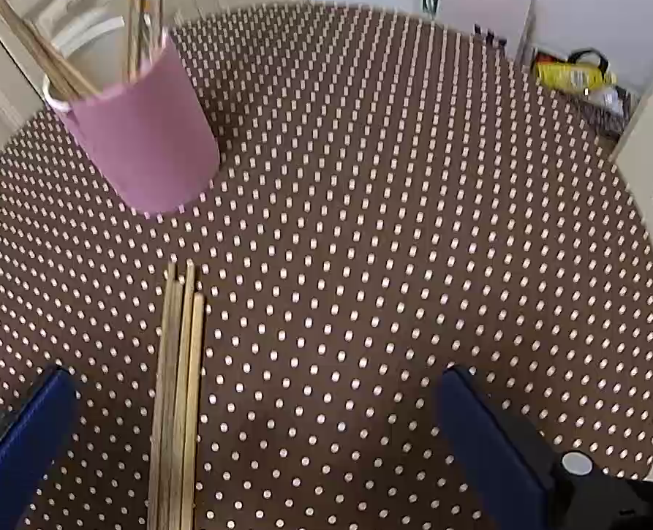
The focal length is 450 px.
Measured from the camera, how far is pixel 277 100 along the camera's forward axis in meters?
0.329

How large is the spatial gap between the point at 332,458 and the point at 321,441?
0.037ft

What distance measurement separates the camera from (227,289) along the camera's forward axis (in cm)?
26.6

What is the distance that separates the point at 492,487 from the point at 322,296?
0.182 meters

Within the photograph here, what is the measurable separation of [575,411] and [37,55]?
36.4 centimetres

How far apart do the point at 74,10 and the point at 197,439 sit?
2.405 ft

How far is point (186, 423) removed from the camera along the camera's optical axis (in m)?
0.229

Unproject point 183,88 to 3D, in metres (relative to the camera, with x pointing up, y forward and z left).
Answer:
(0.099, 0.230, 0.077)

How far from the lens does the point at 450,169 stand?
0.291 meters

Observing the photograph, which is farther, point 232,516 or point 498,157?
point 498,157

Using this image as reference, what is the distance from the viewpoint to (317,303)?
0.847 feet

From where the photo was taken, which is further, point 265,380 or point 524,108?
point 524,108

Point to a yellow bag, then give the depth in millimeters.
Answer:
(573,74), 830 millimeters

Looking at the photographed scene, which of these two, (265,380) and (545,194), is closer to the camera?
(265,380)

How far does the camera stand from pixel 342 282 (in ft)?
0.860

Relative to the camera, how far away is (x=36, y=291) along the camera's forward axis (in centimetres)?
27.6

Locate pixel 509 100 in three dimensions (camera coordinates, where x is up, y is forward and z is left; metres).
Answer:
(0.123, 0.314, -0.145)

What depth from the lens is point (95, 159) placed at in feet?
0.783
